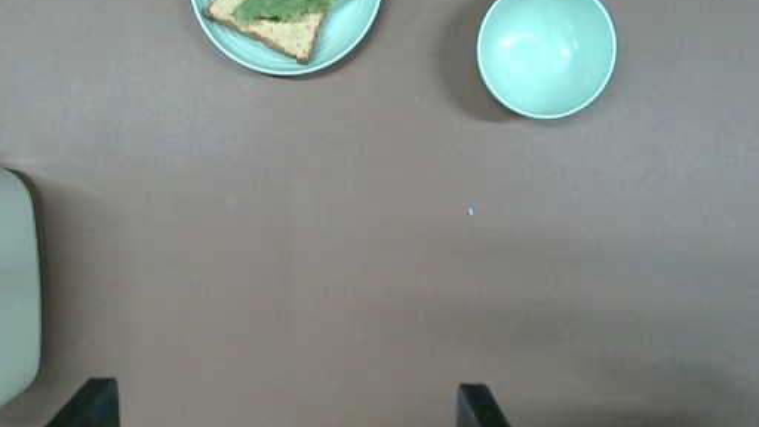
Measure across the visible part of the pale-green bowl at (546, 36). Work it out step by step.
Physical span ~ 13.4 cm
Edge pixels: (478, 48), (615, 48)
Span in the image = 615 - 478 = 137 px
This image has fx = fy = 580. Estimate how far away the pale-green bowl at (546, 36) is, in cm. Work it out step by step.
Depth = focal length * physical span / span in the image = 580 * 13.4 / 137 = 56.7 cm
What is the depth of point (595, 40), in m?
0.575
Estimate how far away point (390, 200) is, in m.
0.619
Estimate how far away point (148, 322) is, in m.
0.630
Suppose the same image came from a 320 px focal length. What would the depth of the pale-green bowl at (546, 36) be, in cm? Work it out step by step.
Depth = focal length * physical span / span in the image = 320 * 13.4 / 137 = 31.3 cm
